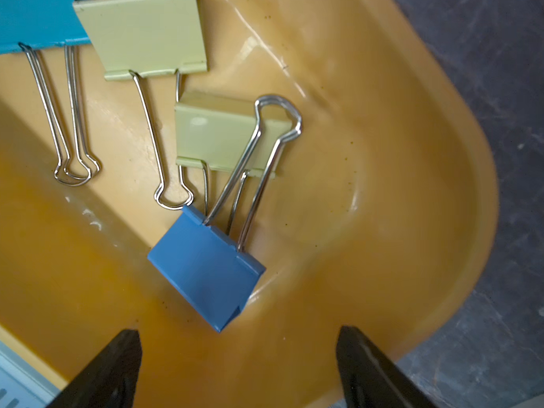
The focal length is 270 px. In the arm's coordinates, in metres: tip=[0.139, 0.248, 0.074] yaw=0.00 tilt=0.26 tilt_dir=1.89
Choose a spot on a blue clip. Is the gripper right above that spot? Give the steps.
Blue clip: pixel (205, 266)
Going straight down, the gripper lands at: (241, 299)
Gap right in the image ≈ -0.018 m
Gap up in the image ≈ 0.011 m
Image right, in the arm's axes = (cos(yaw), sin(yaw)) = (cos(0.00), sin(0.00)) = (1.000, 0.000)
Image up, in the arm's axes = (-sin(yaw), cos(yaw)) = (0.000, 1.000)
Move = gap right × image right + gap up × image up = -0.018 × (1.000, 0.000) + 0.011 × (0.000, 1.000) = (-0.018, 0.011) m
New position = tip + move = (0.139, 0.248) + (-0.018, 0.011) = (0.121, 0.259) m
Length of the move = √((-0.018)² + 0.011²) = 0.021 m
Lined up (within 0.02 m)? 0.021 ≥ 0.02, so no
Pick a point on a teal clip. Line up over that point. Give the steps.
Teal clip: pixel (17, 4)
Going straight down, the gripper lands at: (241, 299)
Gap right in the image ≈ -0.101 m
Gap up in the image ≈ 0.121 m
Image right, in the arm's axes = (cos(yaw), sin(yaw)) = (cos(0.00), sin(0.00)) = (1.000, 0.000)
Image up, in the arm's axes = (-sin(yaw), cos(yaw)) = (0.000, 1.000)
Move = gap right × image right + gap up × image up = -0.101 × (1.000, 0.000) + 0.121 × (0.000, 1.000) = (-0.101, 0.121) m
New position = tip + move = (0.139, 0.248) + (-0.101, 0.121) = (0.038, 0.369) m
Length of the move = √((-0.101)² + 0.121²) = 0.158 m
Already lined up (within 0.02 m)? 0.158 ≥ 0.02, so no
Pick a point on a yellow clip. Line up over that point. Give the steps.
Yellow clip: pixel (218, 130)
Going straight down, the gripper lands at: (241, 299)
Gap right in the image ≈ -0.012 m
Gap up in the image ≈ 0.071 m
Image right, in the arm's axes = (cos(yaw), sin(yaw)) = (cos(0.00), sin(0.00)) = (1.000, 0.000)
Image up, in the arm's axes = (-sin(yaw), cos(yaw)) = (0.000, 1.000)
Move = gap right × image right + gap up × image up = -0.012 × (1.000, 0.000) + 0.071 × (0.000, 1.000) = (-0.012, 0.071) m
New position = tip + move = (0.139, 0.248) + (-0.012, 0.071) = (0.127, 0.319) m
Length of the move = √((-0.012)² + 0.071²) = 0.072 m
Already lined up (within 0.02 m)? 0.072 ≥ 0.02, so no
